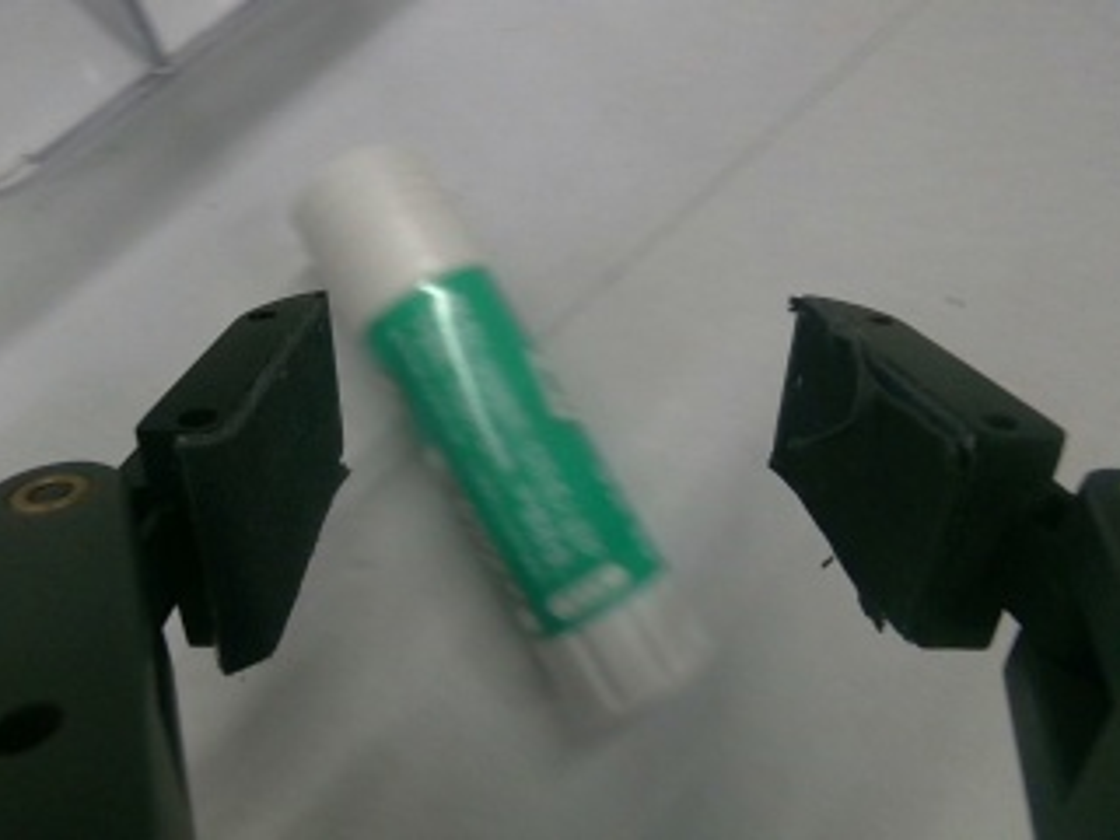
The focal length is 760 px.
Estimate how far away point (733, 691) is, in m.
0.14
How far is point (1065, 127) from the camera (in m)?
0.17
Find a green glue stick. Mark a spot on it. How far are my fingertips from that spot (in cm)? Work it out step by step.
Where the fingertips would meet: pixel (544, 387), depth: about 10.8 cm
Green glue stick: pixel (610, 624), depth: about 11.2 cm
Ahead = object depth - fingertip depth = 11.2 - 10.8 = 0.4 cm
Right of the fingertips: about 1.0 cm
Down from the fingertips: about 3.5 cm
Distance = sqrt(ahead^2 + right^2 + down^2) = sqrt(0.4^2 + 1.0^2 + 3.5^2) = 3.7 cm
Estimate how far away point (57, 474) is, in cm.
7.7
